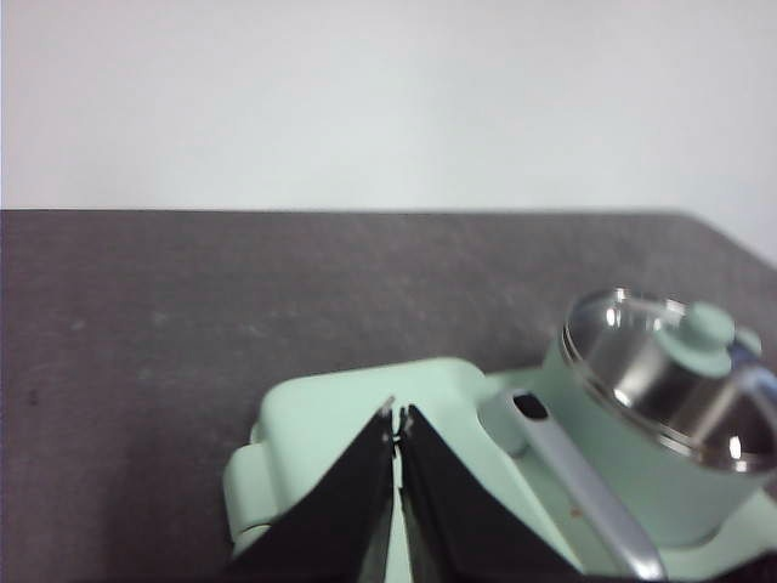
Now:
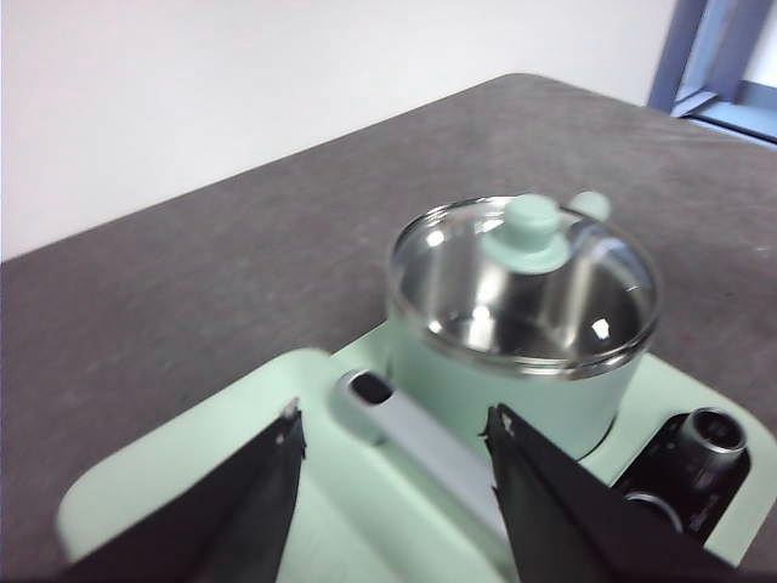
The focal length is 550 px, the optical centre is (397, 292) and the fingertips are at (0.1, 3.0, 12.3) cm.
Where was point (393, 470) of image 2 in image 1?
[524, 481]
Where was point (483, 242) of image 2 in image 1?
[657, 331]
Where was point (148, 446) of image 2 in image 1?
[320, 385]
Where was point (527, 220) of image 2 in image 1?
[707, 326]
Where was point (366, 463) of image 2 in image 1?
[501, 466]
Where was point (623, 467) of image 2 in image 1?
[712, 573]
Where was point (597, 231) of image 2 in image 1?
[754, 364]
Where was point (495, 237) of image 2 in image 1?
[668, 331]
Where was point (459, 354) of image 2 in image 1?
[611, 407]
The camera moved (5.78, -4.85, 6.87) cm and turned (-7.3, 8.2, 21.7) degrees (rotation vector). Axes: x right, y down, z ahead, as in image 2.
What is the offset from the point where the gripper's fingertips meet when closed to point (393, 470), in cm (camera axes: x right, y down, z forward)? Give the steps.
In image 1: (524, 481)
Lens distortion: small
Corrected for the turn = (524, 481) rotated by (7.3, -8.2, -21.7) degrees = (487, 361)
Disparity in y = 361 - 470 = -109 px
Pixels from centre = 361 - 292 = 69 px
Depth = (focal length × move down - pixels from centre × move ahead) / disparity = (550 × (-4.85) - 69 × 6.87) / (-109) = (-2667.5 - 474.03) / (-109) = -3141.53 / (-109) = 28.8 cm
Right of the camera = (x - centre x) × depth / focal length = (393 - 397) × 28.8 / 550 = -0.2 cm
Down from the camera = (y - centre y) × depth / focal length = (470 - 292) × 28.8 / 550 = 9.3 cm
Offset = (right, down, depth) - fingertips = (-0.2, 9.3, 28.8) - (0.1, 3.0, 12.3) = (-0.3, 6.3, 16.5) cm
Between the fingers? no
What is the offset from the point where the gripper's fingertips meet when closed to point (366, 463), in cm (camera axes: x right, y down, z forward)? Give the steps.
In image 1: (501, 466)
Lens distortion: small
Corrected for the turn = (501, 466) rotated by (7.3, -8.2, -21.7) degrees = (462, 357)
Disparity in y = 357 - 463 = -106 px
Pixels from centre = 357 - 292 = 65 px
Depth = (focal length × move down - pixels from centre × move ahead) / disparity = (550 × (-4.85) - 65 × 6.87) / (-106) = (-2667.5 - 446.55) / (-106) = -3114.05 / (-106) = 29.4 cm
Right of the camera = (x - centre x) × depth / focal length = (366 - 397) × 29.4 / 550 = -1.7 cm
Down from the camera = (y - centre y) × depth / focal length = (463 - 292) × 29.4 / 550 = 9.1 cm
Offset = (right, down, depth) - fingertips = (-1.7, 9.1, 29.4) - (0.1, 3.0, 12.3) = (-1.8, 6.1, 17.1) cm
Between the fingers? no
